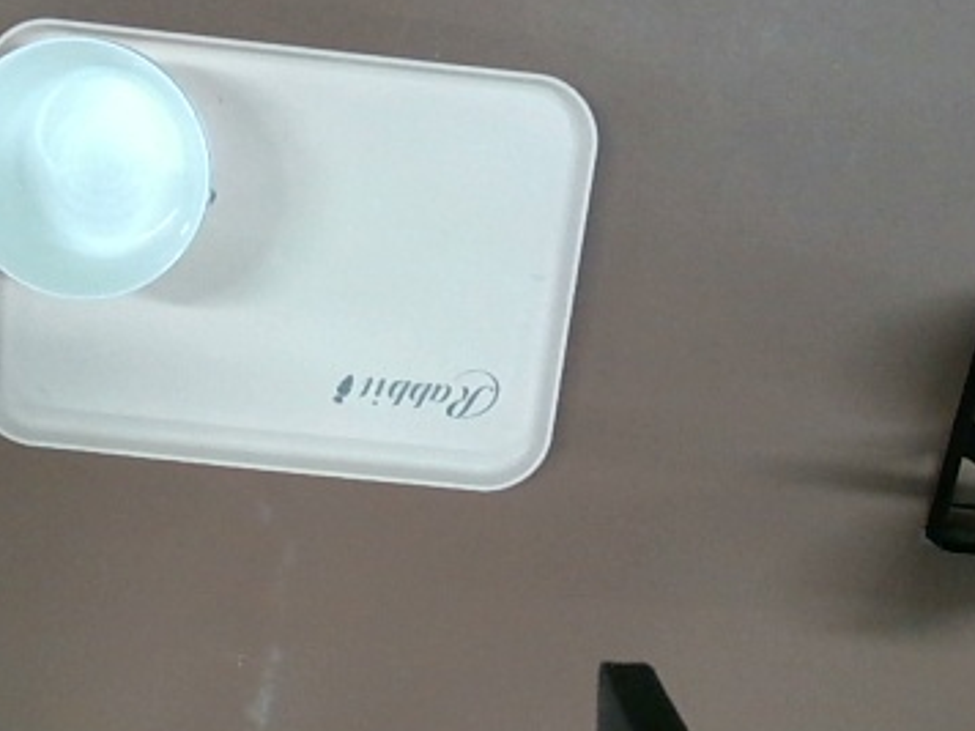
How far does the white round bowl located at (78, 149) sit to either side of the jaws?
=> 127 mm to the left.
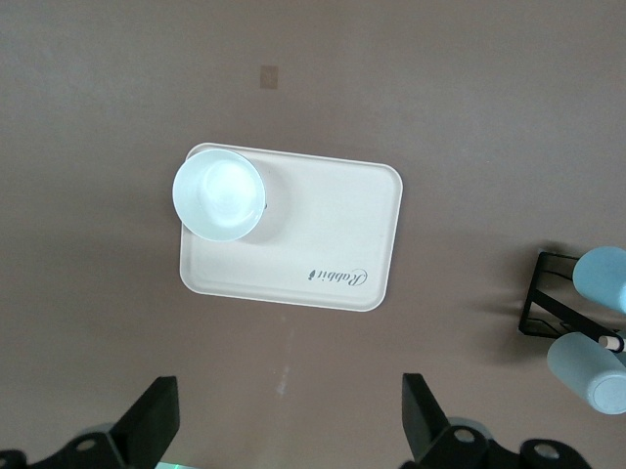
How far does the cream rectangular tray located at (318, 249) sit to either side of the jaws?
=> 13 mm to the right.
